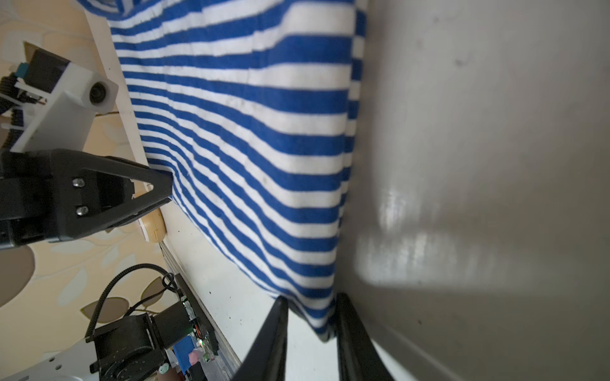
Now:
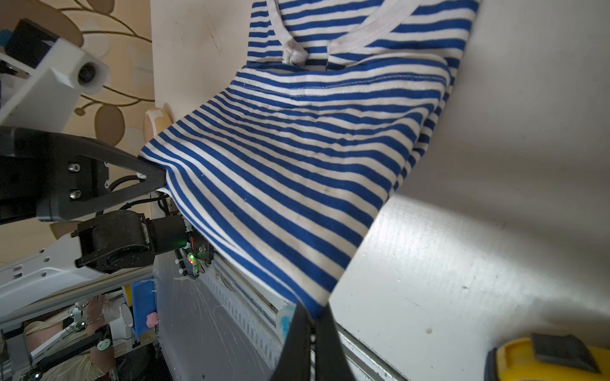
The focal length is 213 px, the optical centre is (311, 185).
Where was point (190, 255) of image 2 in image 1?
[199, 340]
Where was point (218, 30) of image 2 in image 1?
hidden
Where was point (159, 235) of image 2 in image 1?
[166, 332]
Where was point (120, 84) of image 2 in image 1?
hidden
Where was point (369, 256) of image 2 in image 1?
out of view
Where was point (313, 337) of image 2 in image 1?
on the gripper
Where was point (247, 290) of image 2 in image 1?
out of view
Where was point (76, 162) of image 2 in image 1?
moved
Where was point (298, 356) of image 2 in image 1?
on the gripper
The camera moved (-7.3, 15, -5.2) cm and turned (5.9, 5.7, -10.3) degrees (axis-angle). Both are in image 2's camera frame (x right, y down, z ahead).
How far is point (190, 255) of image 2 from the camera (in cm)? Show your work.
Same point in image 1: (199, 340)
Lens distortion: small, but non-square pixels can throw off triangulation
Depth by eye ~ 40.4 cm
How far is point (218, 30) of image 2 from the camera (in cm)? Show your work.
Same point in image 1: hidden, so can't triangulate
Depth by eye ~ 30.4 cm
